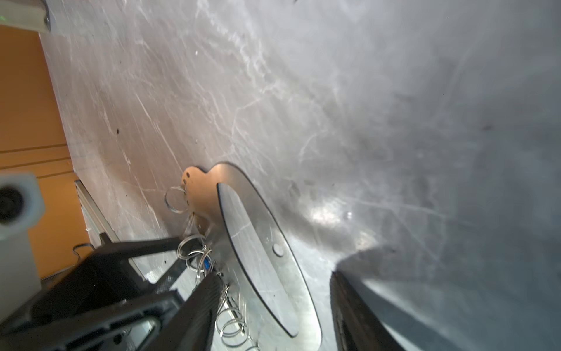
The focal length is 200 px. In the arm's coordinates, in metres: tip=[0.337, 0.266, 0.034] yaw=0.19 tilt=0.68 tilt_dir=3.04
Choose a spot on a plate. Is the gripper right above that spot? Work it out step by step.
Plate: pixel (294, 279)
Going straight down, the gripper lands at: (293, 257)
Gap right in the picture ≈ 0.000 m
Gap up in the picture ≈ -0.014 m
Picture right, in the arm's axes = (cos(yaw), sin(yaw)) = (cos(0.19), sin(0.19)) = (0.982, 0.189)
Picture up, in the arm's axes = (-sin(yaw), cos(yaw)) = (-0.189, 0.982)
Move = gap right × picture right + gap up × picture up = 0.000 × (0.982, 0.189) + (-0.014) × (-0.189, 0.982) = (0.003, -0.014) m
New position = tip + move = (0.337, 0.266) + (0.003, -0.014) = (0.340, 0.252) m
Distance to move = √(0.003² + (-0.014)²) = 0.014 m
Lined up (within 0.02 m)? 0.014 < 0.02, so yes
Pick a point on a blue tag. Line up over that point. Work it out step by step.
Blue tag: pixel (207, 262)
Going straight down, the gripper lands at: (293, 257)
Gap right in the picture ≈ -0.083 m
Gap up in the picture ≈ -0.044 m
Picture right, in the arm's axes = (cos(yaw), sin(yaw)) = (cos(0.19), sin(0.19)) = (0.982, 0.189)
Picture up, in the arm's axes = (-sin(yaw), cos(yaw)) = (-0.189, 0.982)
Move = gap right × picture right + gap up × picture up = -0.083 × (0.982, 0.189) + (-0.044) × (-0.189, 0.982) = (-0.073, -0.059) m
New position = tip + move = (0.337, 0.266) + (-0.073, -0.059) = (0.264, 0.207) m
Distance to move = √((-0.073)² + (-0.059)²) = 0.094 m
Lined up already (within 0.02 m)? 0.094 ≥ 0.02, so no
